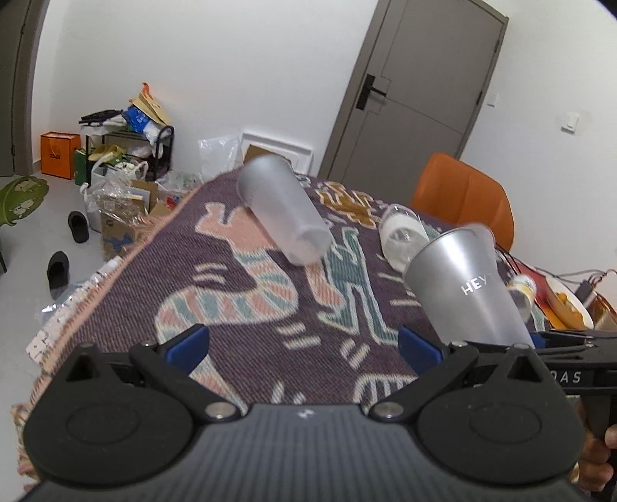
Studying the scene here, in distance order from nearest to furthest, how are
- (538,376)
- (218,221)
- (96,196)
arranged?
1. (538,376)
2. (218,221)
3. (96,196)

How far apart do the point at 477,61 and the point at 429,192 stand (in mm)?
1381

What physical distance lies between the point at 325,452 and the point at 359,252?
356 mm

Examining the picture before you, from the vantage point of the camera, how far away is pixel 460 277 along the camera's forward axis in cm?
19.4

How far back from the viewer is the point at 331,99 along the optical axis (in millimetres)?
1521

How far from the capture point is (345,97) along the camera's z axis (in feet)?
4.94

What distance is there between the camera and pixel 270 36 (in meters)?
1.30

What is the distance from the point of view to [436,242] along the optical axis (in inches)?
8.36

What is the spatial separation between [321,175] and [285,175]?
149.5 cm

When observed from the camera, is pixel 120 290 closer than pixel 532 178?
Yes

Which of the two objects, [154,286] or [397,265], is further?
[397,265]

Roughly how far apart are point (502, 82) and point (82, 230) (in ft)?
8.58

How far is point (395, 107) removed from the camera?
5.005 feet

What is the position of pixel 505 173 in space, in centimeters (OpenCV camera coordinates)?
(107.0, -45.0, 121.0)

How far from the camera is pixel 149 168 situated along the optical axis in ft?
4.94

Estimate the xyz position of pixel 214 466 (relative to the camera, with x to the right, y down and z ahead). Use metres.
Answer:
(-0.016, 0.038, 0.040)

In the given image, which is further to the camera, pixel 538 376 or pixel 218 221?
pixel 218 221

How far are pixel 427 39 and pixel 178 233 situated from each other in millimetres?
1842

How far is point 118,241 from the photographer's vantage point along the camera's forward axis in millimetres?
1083

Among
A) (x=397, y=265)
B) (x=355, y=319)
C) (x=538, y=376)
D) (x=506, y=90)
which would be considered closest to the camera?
(x=538, y=376)

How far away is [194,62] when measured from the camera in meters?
1.36

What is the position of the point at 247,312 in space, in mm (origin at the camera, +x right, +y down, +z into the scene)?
(-51, 48, 248)

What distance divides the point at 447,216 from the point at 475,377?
0.94 meters
